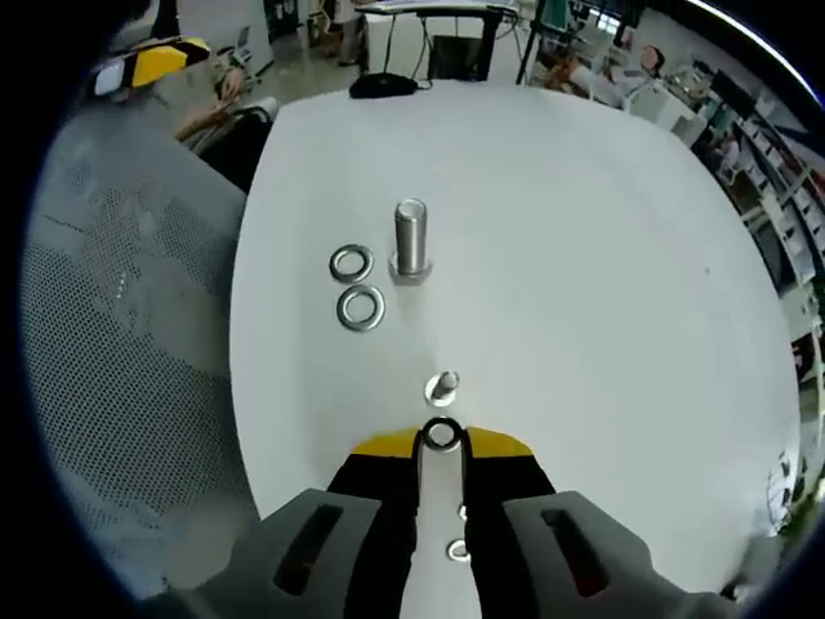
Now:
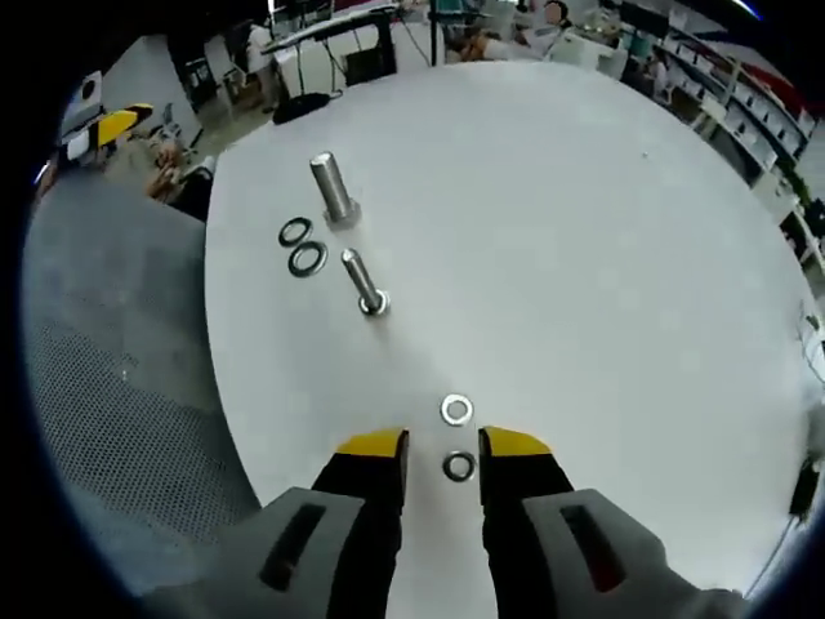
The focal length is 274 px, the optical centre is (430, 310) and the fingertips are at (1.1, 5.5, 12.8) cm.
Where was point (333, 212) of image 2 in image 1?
[402, 263]
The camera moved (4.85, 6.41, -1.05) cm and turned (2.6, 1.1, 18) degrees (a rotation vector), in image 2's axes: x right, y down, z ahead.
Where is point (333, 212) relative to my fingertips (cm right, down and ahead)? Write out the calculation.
Match in image 1: (402, 263)
Lens distortion: too large to triangulate
Depth by eye ≈ 20.8 cm
Right of the camera ≈ -8.2 cm
Down from the camera ≈ -8.2 cm
Offset = (right, down, depth) − fingertips = (-8.2, -8.2, 20.8) − (1.1, 5.5, 12.8) = (-9.3, -13.7, 8.0) cm
Would the fingertips close on that exact spot? no
